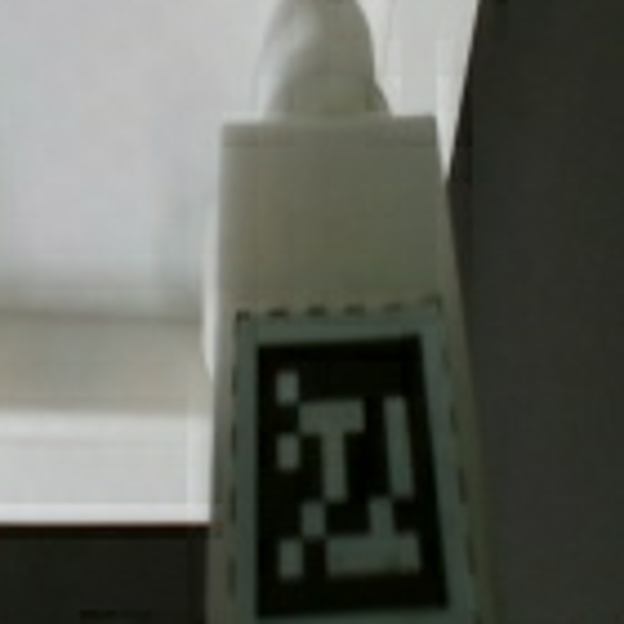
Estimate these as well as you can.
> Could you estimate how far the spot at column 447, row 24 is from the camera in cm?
16.9
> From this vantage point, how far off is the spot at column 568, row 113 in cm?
21.7
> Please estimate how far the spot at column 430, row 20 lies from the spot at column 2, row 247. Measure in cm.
13.0
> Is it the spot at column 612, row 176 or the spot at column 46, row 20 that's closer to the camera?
spot at column 46, row 20
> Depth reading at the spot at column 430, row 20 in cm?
16.8
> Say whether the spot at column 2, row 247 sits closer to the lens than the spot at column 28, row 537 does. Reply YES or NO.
YES.
